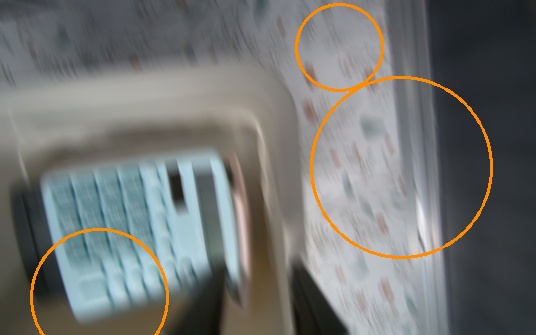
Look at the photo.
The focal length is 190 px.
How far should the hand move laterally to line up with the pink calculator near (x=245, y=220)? left by 1.4 centimeters
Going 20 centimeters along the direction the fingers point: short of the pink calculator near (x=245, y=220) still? no
